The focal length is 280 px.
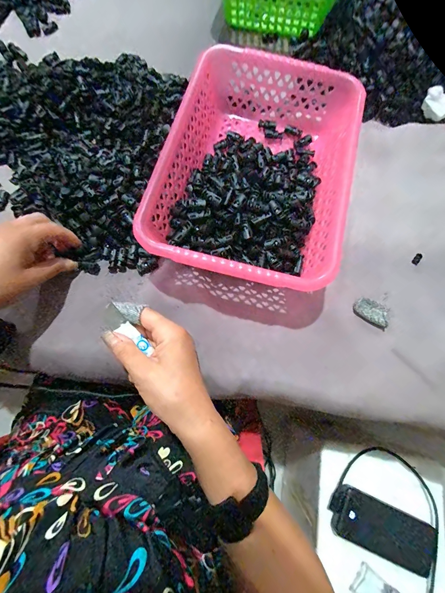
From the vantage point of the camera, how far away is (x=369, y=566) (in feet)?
1.519

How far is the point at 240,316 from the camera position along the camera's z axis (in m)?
0.343

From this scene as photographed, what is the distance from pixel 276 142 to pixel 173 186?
0.188 m

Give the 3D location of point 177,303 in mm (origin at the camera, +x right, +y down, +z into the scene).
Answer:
(-55, 8, 339)

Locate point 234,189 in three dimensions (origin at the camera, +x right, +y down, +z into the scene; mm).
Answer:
(15, -130, 341)

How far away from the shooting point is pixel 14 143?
0.414 meters

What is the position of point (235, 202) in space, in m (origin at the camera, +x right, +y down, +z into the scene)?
(0.015, -0.112, 0.331)

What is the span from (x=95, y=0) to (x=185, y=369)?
0.745m

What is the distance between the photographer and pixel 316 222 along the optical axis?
0.344 metres

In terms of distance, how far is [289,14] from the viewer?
46.0 centimetres

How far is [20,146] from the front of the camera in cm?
41.4

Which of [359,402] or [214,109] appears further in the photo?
[214,109]

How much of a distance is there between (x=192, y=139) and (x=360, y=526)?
0.662 meters

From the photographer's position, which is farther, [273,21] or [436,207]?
[273,21]

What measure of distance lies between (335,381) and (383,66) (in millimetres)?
458

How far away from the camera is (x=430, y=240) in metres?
0.373

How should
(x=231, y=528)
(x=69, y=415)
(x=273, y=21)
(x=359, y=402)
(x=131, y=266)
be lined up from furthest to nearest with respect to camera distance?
1. (x=273, y=21)
2. (x=69, y=415)
3. (x=131, y=266)
4. (x=359, y=402)
5. (x=231, y=528)

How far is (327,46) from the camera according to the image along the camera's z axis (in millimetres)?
443

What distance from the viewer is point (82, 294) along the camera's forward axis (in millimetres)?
357

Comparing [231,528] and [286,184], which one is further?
[286,184]

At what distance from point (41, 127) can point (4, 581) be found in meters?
0.503

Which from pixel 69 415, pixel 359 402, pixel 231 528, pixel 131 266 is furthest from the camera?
pixel 69 415

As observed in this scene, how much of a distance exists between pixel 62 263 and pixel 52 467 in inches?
8.92
